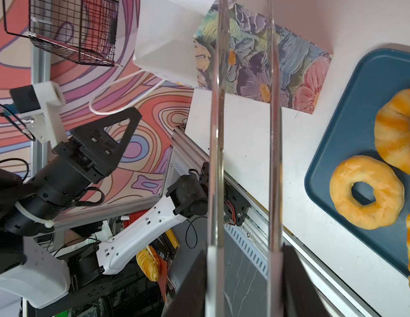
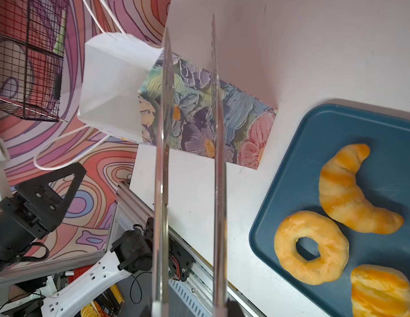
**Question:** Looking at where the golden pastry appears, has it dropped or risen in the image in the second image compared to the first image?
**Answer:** dropped

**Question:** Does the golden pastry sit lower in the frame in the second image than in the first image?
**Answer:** yes

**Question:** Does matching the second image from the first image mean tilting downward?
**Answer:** no

